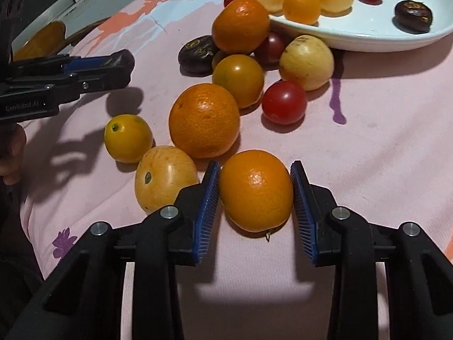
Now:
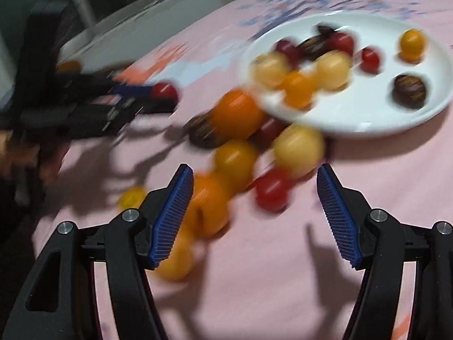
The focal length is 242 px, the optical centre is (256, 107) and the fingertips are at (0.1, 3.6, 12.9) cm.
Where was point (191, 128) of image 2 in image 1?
[187, 51]
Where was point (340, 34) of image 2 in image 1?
out of view
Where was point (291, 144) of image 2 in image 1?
[304, 51]
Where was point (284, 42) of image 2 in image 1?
out of view
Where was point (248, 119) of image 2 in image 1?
[253, 29]
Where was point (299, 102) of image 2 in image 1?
[305, 20]
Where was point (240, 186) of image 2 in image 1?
[246, 102]
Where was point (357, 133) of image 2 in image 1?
[369, 44]
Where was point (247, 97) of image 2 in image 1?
[253, 3]
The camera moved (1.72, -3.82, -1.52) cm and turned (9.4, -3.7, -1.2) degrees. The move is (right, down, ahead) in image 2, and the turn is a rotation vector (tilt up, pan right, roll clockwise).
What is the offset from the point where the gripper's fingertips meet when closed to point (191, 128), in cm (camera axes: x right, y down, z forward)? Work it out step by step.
In image 1: (187, 51)
Lens distortion: too large to triangulate
Depth by eye ≈ 23.8 cm
Right of the camera ≈ -6.6 cm
Down from the camera ≈ 2.2 cm
From the fingertips = (right, down, depth) − fingertips = (-6.6, 2.2, 23.8) − (0.1, 3.6, 12.9) = (-6.7, -1.4, 10.9) cm
Is that point where the fingertips would close? no
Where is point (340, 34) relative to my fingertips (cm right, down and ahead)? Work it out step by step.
In image 1: out of view, so can't triangulate
Depth by eye ≈ 26.9 cm
Right of the camera ≈ 10.1 cm
Down from the camera ≈ -8.7 cm
From the fingertips = (right, down, depth) − fingertips = (10.1, -8.7, 26.9) − (0.1, 3.6, 12.9) = (10.0, -12.3, 14.0) cm
Is that point where the fingertips would close? no
